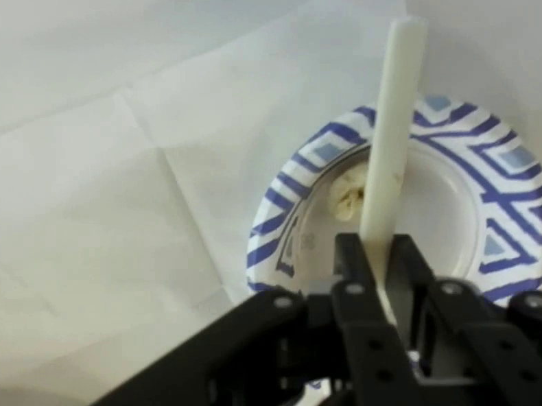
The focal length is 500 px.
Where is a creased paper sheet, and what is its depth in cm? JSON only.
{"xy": [60, 234], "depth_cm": 23.7}
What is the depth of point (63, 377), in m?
0.26
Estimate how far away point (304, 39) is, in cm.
23.6
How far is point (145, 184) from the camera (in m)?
0.24
